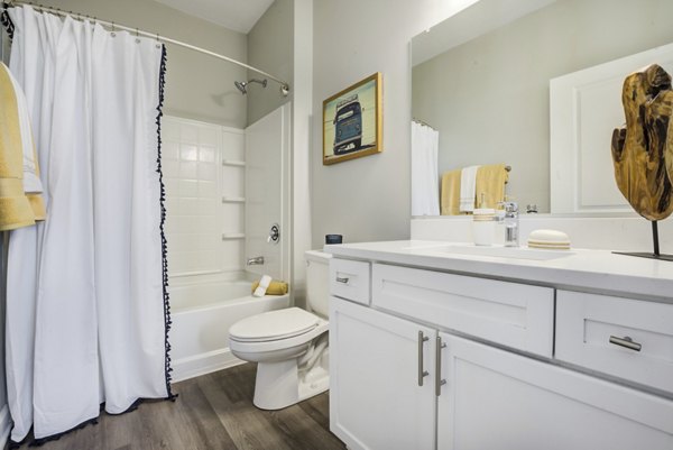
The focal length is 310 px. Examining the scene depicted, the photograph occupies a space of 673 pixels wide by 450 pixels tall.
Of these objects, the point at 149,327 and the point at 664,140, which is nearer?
the point at 664,140

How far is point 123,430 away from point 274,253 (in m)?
1.29

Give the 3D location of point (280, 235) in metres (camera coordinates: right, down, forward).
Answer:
(-0.41, 0.07, 2.28)

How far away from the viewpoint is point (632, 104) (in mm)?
837

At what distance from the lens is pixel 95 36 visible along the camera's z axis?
148cm

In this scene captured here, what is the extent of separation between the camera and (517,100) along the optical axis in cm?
117

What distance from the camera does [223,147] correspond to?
276 centimetres

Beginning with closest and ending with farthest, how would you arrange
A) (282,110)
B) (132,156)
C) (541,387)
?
(541,387) → (132,156) → (282,110)

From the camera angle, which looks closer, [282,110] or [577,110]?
[577,110]

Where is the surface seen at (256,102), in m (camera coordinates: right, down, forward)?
(-0.70, -1.06, 2.69)

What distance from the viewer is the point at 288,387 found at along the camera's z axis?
1.59 m

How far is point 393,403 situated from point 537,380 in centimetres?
46

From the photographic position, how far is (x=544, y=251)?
3.04 ft

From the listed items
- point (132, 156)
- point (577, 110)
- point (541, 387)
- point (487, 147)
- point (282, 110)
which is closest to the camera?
point (541, 387)

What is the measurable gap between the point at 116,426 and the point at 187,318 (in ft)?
1.89

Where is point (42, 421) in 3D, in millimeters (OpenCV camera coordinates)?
(-1258, 838, 1324)

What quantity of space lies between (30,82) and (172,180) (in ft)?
3.87

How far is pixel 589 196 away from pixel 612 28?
519mm

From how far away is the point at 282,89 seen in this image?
223 centimetres

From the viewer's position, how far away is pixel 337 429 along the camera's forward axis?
1.19 metres

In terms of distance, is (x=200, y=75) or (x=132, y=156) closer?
(x=132, y=156)

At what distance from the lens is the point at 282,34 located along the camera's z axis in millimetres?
2316

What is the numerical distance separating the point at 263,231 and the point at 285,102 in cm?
100
